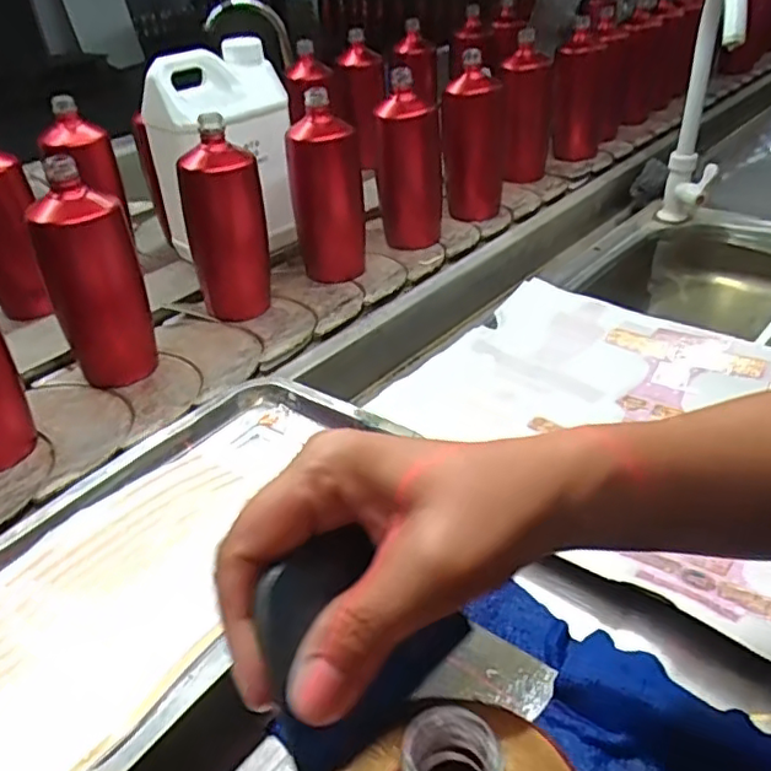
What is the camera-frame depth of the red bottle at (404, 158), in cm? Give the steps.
Opposite edges: (405, 67), (412, 250)
Actual span across the view ≈ 22.7 cm
Span in the image = √((412 - 405)² + (250 - 67)²) = 183 px
Focal length ≈ 680 px
Depth = focal length · actual span / span in the image = 680 · 22.7 / 183 = 84.3 cm
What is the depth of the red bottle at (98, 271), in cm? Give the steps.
Opposite edges: (54, 154), (127, 386)
Actual span across the view ≈ 22.5 cm
Span in the image = √((127 - 54)² + (386 - 154)²) = 243 px
Depth = focal length · actual span / span in the image = 680 · 22.5 / 243 = 63.0 cm
